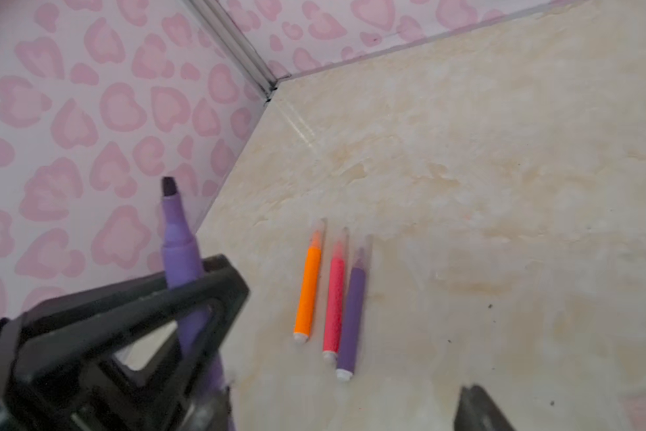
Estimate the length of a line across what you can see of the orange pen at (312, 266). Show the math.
Physical size: about 13.6 cm
Endpoints: (300, 342), (320, 220)
Size in the image = sqrt((320 - 300)^2 + (342 - 220)^2) = 124 px
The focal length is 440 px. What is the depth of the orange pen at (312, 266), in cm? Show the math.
Depth = focal length * physical size / size in the image = 440 * 13.6 / 124 = 48.3 cm
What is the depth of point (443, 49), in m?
0.61
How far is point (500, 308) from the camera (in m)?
0.35
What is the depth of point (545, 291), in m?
0.34
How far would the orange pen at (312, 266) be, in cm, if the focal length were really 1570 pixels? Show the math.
Depth = focal length * physical size / size in the image = 1570 * 13.6 / 124 = 172.2 cm
